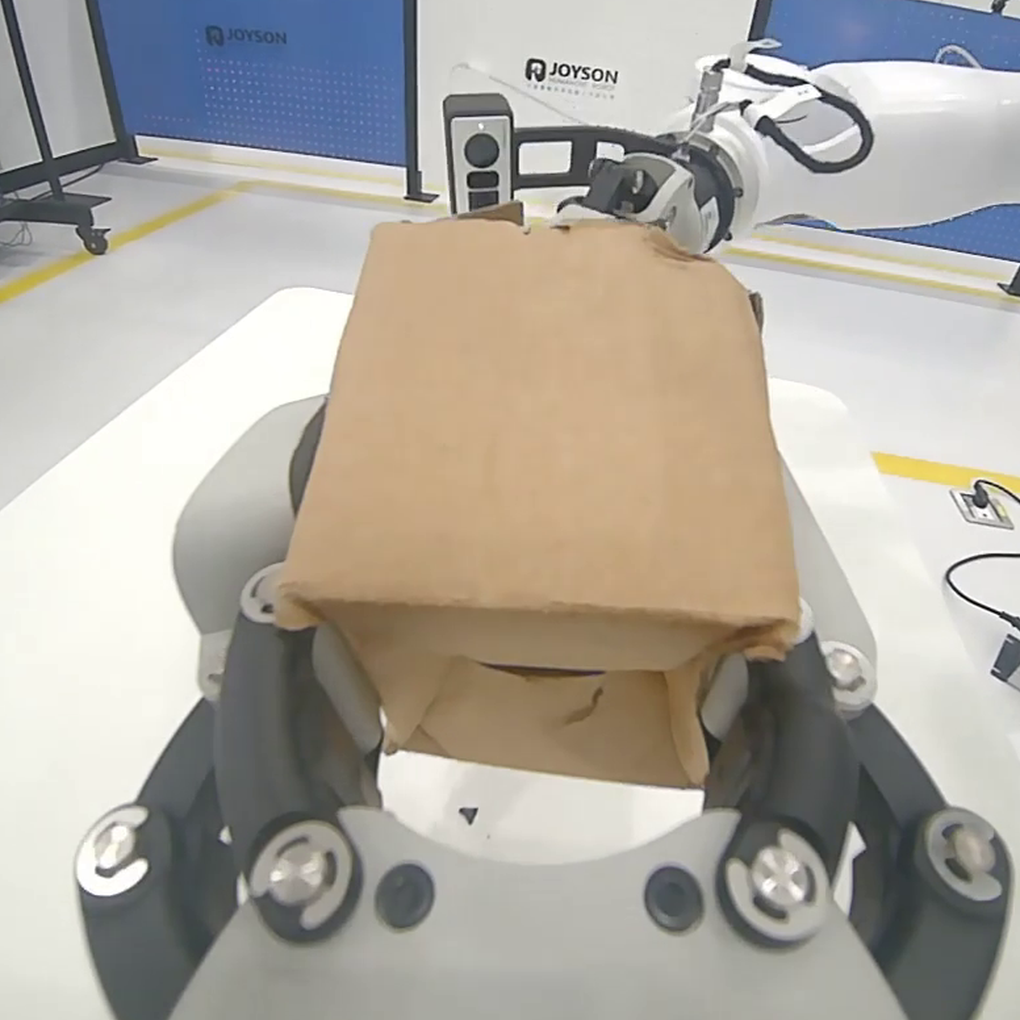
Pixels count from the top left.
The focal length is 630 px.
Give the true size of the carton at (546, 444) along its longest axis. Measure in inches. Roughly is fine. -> Around 4 inches long.
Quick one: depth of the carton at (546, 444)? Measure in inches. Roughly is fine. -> Maybe 4 inches.
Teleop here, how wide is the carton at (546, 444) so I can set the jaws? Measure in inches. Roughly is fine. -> 3 inches wide.
